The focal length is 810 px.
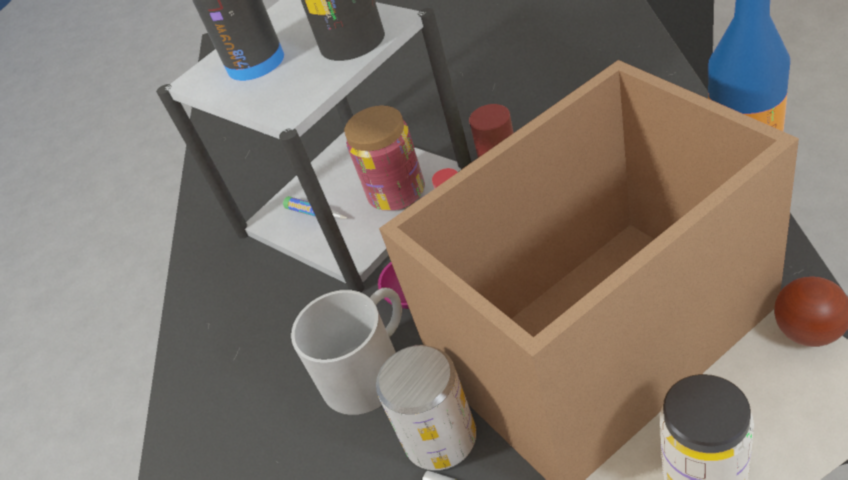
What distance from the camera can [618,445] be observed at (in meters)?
0.747

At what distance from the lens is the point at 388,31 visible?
899 mm

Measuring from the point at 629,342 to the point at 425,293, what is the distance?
0.178 meters

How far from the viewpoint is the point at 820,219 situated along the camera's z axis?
191.7 centimetres

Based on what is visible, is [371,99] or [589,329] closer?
[589,329]

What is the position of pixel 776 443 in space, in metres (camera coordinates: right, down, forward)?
(0.315, 0.182, 0.721)

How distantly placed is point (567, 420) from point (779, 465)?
206 mm

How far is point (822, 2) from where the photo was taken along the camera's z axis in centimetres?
249.7

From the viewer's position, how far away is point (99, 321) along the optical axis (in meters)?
2.254

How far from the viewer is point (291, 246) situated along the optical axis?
1.035 m

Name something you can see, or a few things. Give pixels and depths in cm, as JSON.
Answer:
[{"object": "jar", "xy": [706, 430], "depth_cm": 62.9}, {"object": "can", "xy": [427, 407], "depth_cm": 70.5}]

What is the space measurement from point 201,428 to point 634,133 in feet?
1.837

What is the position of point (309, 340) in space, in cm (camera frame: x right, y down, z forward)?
(-12.1, 10.6, 85.4)

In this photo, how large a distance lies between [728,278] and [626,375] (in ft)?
0.429

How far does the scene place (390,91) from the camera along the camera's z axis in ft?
4.096

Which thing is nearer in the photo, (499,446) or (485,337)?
(485,337)

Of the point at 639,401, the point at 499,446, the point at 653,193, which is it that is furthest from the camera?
the point at 653,193

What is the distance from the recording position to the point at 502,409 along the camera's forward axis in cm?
72.9
